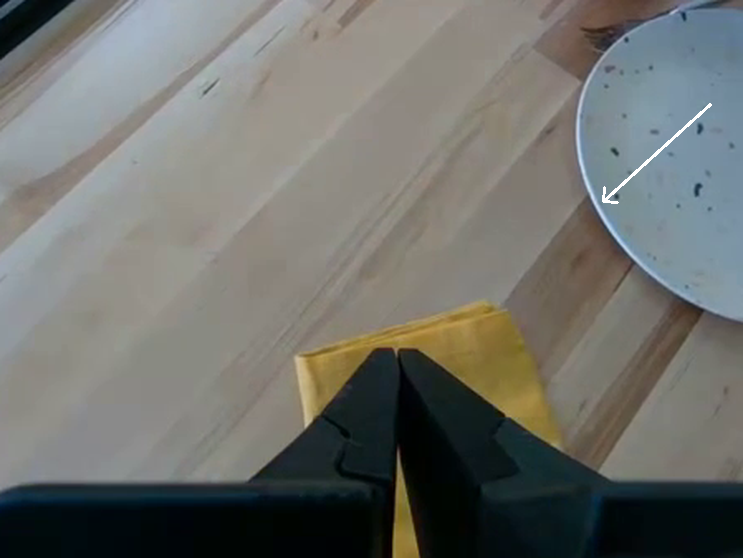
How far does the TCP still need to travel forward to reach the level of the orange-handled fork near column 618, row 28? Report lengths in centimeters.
28.4cm.
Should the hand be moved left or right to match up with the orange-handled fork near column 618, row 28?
Right.
